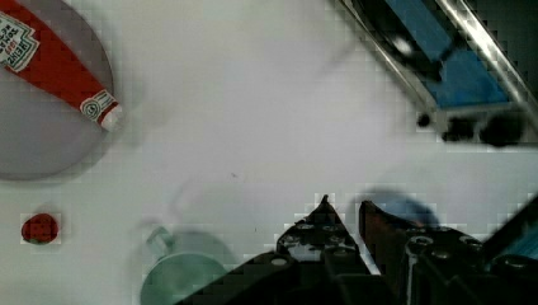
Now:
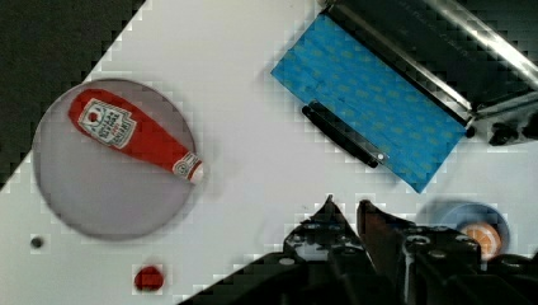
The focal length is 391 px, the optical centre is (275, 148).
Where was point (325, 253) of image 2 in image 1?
on the gripper
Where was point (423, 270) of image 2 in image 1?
on the gripper
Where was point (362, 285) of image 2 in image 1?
on the gripper
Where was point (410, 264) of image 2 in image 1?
on the gripper
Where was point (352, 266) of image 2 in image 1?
on the gripper
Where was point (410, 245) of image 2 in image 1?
on the gripper
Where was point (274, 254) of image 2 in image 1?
on the gripper
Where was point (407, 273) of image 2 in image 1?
on the gripper
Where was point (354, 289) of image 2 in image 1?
on the gripper
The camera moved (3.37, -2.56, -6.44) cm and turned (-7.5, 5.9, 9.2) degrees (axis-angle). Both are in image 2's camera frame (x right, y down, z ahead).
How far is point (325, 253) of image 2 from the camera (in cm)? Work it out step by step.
In image 1: it moves with the camera, so can't triangulate
Depth ≈ 11.4 cm
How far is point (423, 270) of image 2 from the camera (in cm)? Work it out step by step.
In image 1: it moves with the camera, so can't triangulate
Depth ≈ 10.7 cm
